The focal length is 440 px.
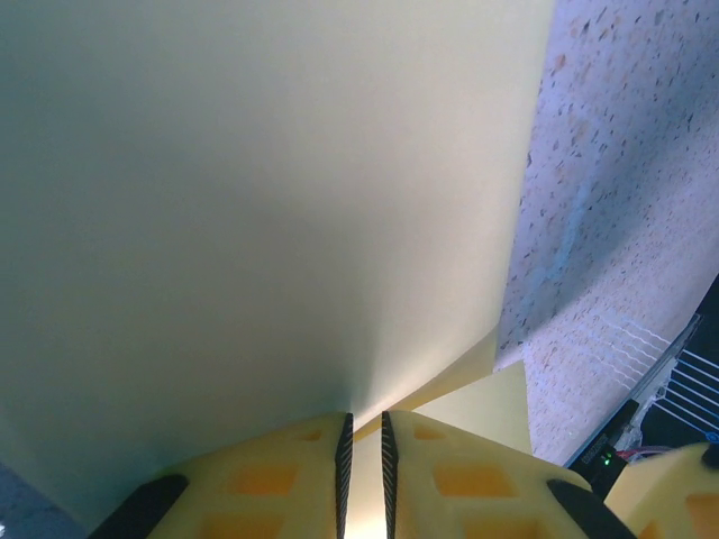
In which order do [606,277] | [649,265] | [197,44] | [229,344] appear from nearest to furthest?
[197,44] < [229,344] < [606,277] < [649,265]

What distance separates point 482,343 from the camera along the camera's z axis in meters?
0.123

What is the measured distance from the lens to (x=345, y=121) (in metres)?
0.058

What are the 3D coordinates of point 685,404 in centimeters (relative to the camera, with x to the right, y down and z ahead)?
(48.2, 20.1, 63.9)

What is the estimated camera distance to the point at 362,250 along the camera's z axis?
73mm

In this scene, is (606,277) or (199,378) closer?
(199,378)

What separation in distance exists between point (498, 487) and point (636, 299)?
9.07 inches

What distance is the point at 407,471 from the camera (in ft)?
0.209

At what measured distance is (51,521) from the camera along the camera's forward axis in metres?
0.056

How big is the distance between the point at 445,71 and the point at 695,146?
173 millimetres

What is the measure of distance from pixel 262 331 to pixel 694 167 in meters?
0.219

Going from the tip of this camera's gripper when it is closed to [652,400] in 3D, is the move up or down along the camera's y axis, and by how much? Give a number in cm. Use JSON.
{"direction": "down", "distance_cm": 15.6}

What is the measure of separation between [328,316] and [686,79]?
144mm

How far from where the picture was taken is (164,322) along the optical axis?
0.054 meters

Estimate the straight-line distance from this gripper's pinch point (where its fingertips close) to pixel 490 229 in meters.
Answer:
0.051

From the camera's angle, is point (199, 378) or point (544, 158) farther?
point (544, 158)

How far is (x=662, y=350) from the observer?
0.466m

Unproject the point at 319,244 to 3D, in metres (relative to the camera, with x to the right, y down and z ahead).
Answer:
(-0.006, -0.004, 0.066)

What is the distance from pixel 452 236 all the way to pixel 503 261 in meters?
0.027

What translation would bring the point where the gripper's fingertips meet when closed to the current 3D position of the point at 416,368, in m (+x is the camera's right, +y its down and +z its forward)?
(0.012, -0.011, 0.011)

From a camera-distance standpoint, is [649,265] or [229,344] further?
[649,265]

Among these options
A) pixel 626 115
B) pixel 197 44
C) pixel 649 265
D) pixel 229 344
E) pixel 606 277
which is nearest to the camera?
pixel 197 44

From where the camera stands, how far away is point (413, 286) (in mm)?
87

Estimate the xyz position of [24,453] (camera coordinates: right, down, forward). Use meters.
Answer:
(-0.039, 0.021, 0.050)

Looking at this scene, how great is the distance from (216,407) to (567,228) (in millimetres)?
109

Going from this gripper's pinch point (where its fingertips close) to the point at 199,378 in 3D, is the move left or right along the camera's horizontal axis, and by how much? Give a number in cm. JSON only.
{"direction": "left", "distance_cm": 2.4}

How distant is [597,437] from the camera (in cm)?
42.7
